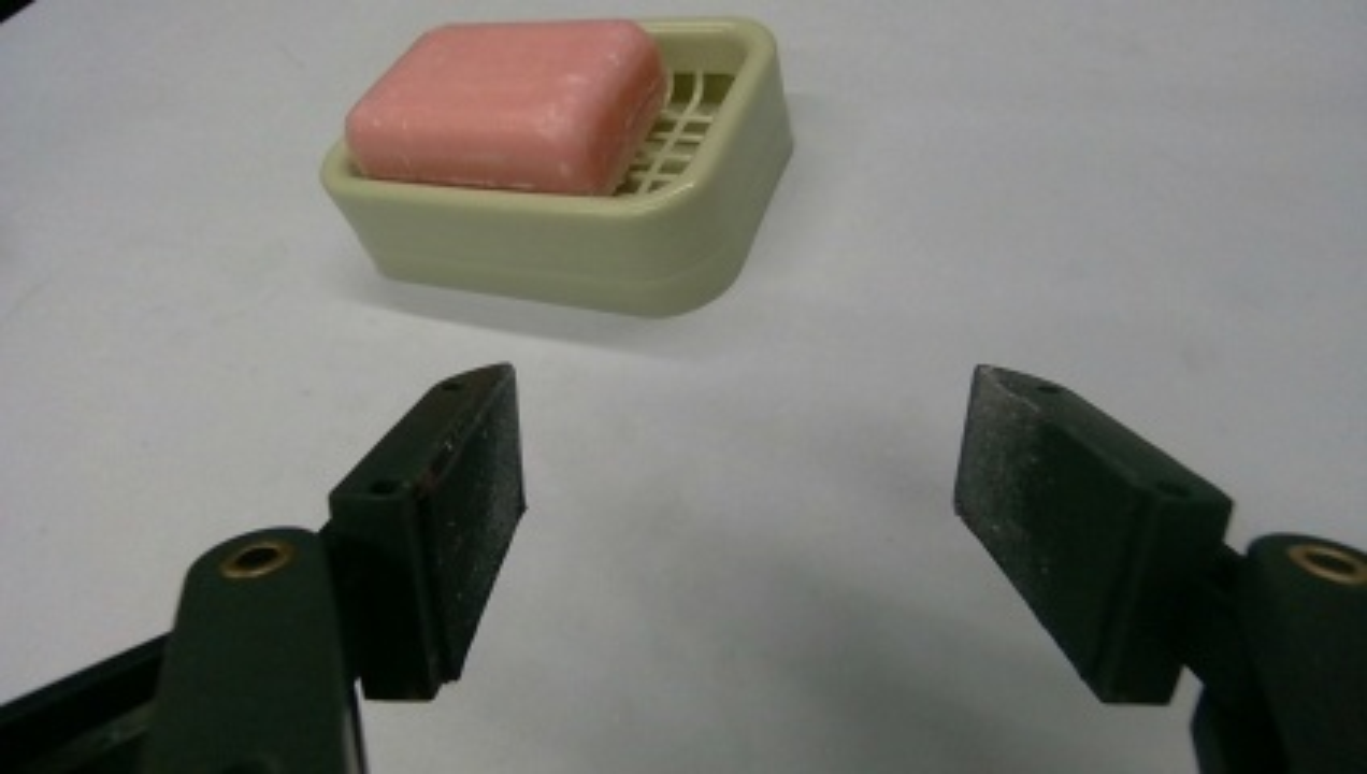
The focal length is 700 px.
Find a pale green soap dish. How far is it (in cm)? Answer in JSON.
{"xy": [639, 249], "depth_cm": 16.4}
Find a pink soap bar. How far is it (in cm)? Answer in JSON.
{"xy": [514, 104], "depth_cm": 17.2}
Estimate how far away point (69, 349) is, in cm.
23.3
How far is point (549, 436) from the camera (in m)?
0.167
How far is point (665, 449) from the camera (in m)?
0.158
